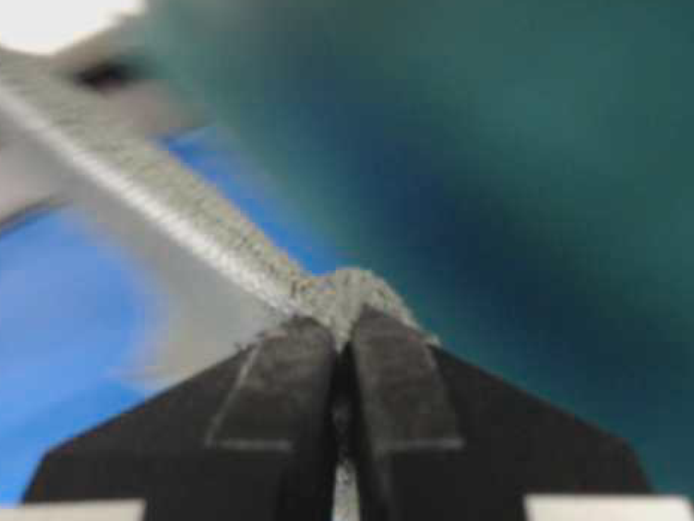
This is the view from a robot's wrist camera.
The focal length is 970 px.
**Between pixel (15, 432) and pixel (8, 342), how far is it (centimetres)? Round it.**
9

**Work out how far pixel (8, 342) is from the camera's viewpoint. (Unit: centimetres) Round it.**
72

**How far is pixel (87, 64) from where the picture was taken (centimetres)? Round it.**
98

